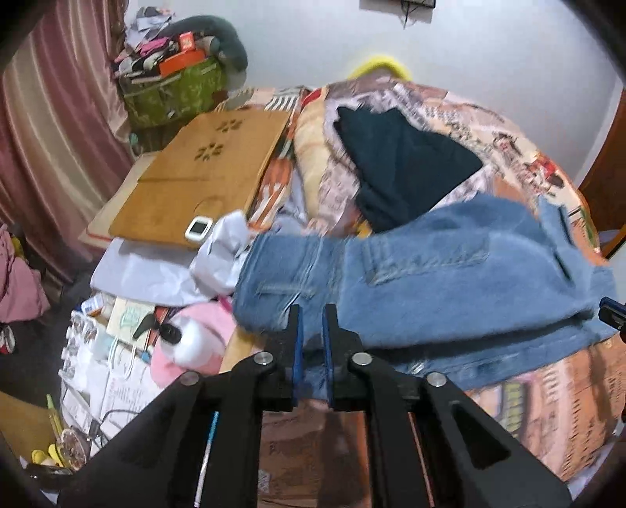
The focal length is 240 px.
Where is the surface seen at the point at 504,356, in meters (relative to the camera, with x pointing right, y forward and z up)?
(0.153, 0.133, -0.084)

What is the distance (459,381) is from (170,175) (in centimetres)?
61.3

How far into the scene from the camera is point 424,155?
1.329 feet

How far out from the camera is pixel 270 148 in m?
0.519

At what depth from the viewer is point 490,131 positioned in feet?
1.684

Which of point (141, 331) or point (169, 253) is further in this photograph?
point (169, 253)

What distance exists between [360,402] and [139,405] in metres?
0.470

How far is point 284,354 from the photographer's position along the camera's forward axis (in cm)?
8.0

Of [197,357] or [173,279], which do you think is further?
[173,279]

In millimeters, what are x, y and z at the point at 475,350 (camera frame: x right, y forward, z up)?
(124, 141, -75)

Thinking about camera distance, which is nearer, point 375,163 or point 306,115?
point 375,163

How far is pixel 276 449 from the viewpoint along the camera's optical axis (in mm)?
160

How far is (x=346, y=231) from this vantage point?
0.355m

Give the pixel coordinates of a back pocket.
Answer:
(427, 254)

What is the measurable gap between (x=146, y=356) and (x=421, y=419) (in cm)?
48.0

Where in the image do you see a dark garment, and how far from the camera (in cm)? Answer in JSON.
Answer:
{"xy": [403, 168], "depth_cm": 41.4}

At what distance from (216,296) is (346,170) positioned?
0.328 metres

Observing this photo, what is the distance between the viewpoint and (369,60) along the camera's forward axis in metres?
1.062

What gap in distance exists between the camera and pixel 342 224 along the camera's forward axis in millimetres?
358
